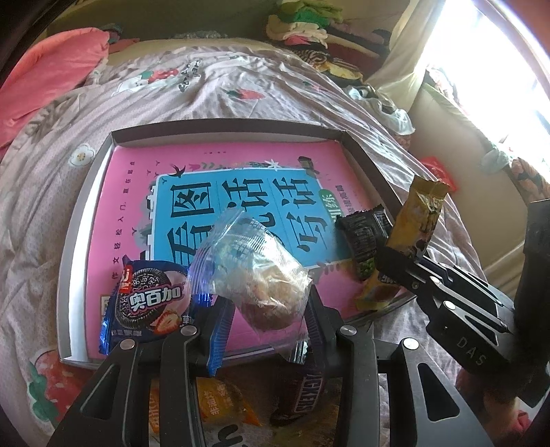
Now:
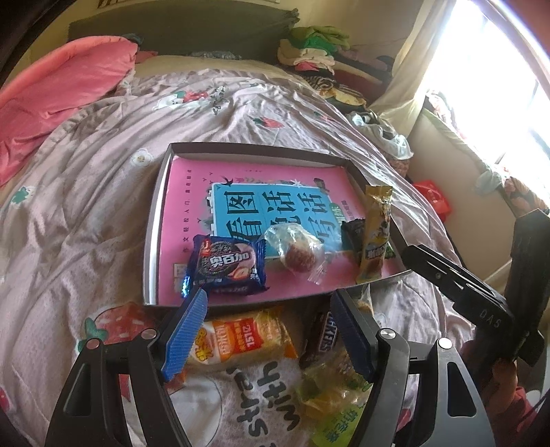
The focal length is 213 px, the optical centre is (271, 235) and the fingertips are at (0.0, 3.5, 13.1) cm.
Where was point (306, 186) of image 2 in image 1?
[287, 168]
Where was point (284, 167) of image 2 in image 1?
[257, 145]
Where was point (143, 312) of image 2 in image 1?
[66, 365]
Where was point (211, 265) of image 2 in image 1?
[131, 307]
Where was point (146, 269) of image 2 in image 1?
[62, 312]
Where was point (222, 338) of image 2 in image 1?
[152, 409]
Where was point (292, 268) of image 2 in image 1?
[243, 304]
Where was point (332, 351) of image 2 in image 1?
[312, 415]
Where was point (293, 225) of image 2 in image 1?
[253, 230]
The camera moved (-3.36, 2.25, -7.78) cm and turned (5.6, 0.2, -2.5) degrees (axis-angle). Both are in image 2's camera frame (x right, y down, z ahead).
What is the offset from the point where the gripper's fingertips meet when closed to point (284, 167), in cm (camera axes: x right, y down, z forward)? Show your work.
Same point in image 1: (257, 145)
Lens distortion: small
With the camera's turn undone = (257, 145) rotated by (-5.6, -0.2, 2.5) degrees = (260, 168)
Parallax in x = 260 - 284 = -24 px
Pixels from centre = 260 - 271 = -11 px
Depth = (focal length * move right - pixels from centre * move ahead) / parallax = (213 * (-3.36) - (-11) * (-7.78)) / (-24) = (-715.68 - 85.58) / (-24) = -801.26 / (-24) = 33.4 cm
Right of the camera ≈ 2.1 cm
Down from the camera ≈ -11.1 cm
Offset = (right, down, depth) - fingertips = (2.1, -11.1, 33.4) - (0.0, 3.5, 13.1) = (2.1, -14.6, 20.3) cm
Between the fingers? no
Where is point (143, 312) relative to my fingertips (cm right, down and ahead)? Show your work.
Same point in image 1: (66, 365)
Lens distortion: too large to triangulate
Estimated depth ≈ 14.4 cm
Right of the camera ≈ -10.5 cm
Down from the camera ≈ 6.4 cm
Offset = (right, down, depth) - fingertips = (-10.5, 6.4, 14.4) - (0.0, 3.5, 13.1) = (-10.5, 2.9, 1.3) cm
Between the fingers? no
